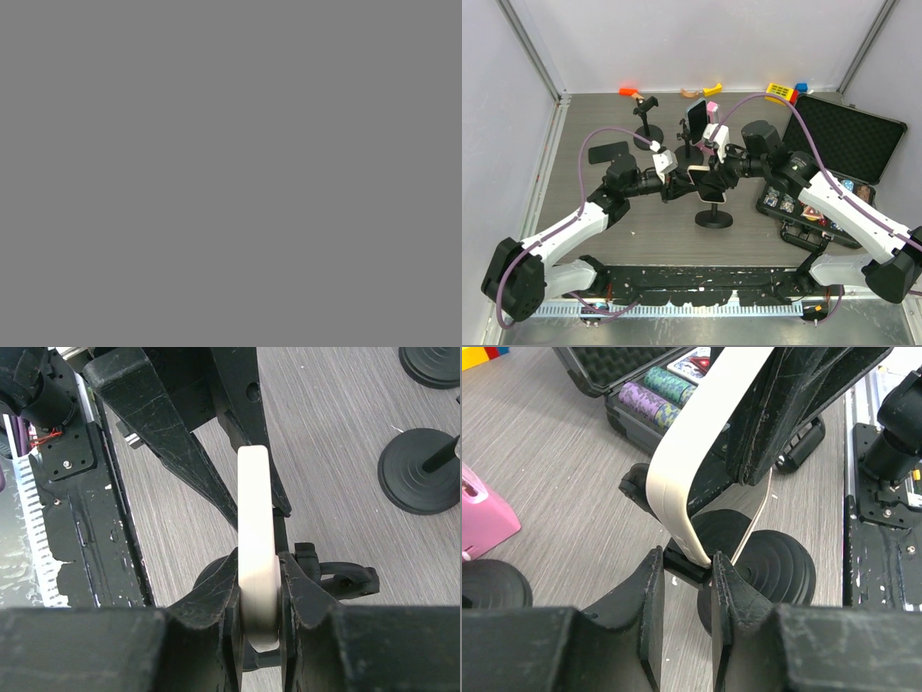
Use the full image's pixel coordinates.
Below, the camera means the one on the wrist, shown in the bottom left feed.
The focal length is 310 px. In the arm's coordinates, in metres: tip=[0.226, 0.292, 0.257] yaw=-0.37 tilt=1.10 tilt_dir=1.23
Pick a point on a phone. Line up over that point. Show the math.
Phone: at (257, 526)
Where the gripper would land: (262, 555)
Offset right in the picture ≈ 0.002 m
Offset up in the picture ≈ 0.005 m
Picture right, in the arm's axes = (cos(yaw), sin(yaw)) = (cos(-0.37), sin(-0.37)) = (0.932, -0.362)
Picture up, in the arm's axes = (-sin(yaw), cos(yaw)) = (0.362, 0.932)
Move = offset right * picture right + offset up * picture up = 0.002 * (0.932, -0.362) + 0.005 * (0.362, 0.932) = (0.004, 0.004) m
New position = tip + move = (0.226, 0.292) + (0.004, 0.004) = (0.230, 0.296) m
Length of the move = sqrt(0.004^2 + 0.004^2) = 0.006 m
Lined up already (within 0.02 m)? 0.006 < 0.02, so yes
